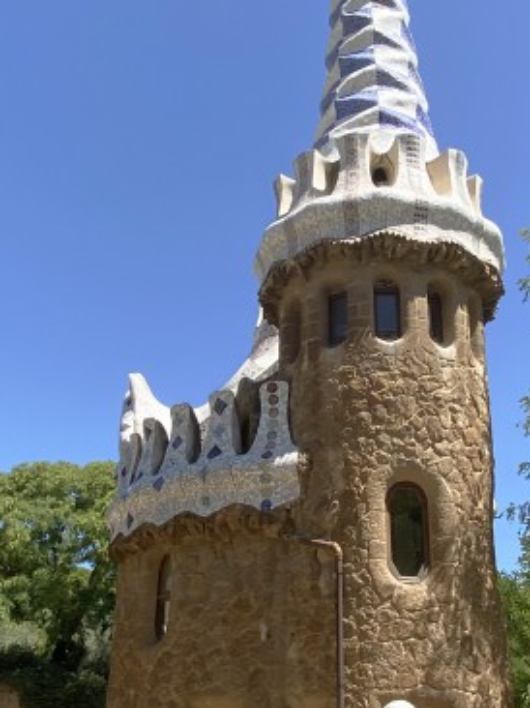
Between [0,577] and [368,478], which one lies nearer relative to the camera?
[368,478]

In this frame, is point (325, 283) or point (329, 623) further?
point (325, 283)

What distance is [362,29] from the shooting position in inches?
544

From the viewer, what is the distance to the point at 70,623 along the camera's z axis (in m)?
30.4

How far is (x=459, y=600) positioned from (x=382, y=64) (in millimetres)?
7715

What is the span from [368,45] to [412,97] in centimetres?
106

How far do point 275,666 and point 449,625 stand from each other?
1987 mm

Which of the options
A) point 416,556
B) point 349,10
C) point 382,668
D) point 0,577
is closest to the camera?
point 382,668

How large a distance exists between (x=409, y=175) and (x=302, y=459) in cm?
391

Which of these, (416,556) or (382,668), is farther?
(416,556)

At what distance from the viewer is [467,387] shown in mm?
11258

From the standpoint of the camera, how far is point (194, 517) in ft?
36.7

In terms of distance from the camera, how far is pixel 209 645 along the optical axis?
10.7 metres

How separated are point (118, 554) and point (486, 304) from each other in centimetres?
604

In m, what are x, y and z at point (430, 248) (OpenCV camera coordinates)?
(2.04, -1.28, 11.30)

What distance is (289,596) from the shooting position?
1028 cm

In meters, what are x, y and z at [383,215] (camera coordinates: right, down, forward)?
(1.47, -1.69, 11.38)

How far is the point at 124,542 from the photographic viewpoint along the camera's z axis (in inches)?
486

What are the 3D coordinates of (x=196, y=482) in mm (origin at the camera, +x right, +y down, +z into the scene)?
(-825, 1575, 11302)

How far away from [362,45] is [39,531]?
22.4 m

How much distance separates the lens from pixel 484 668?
10.1 metres

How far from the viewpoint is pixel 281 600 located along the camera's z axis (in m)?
10.4

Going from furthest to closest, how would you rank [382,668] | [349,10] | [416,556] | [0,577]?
[0,577] → [349,10] → [416,556] → [382,668]
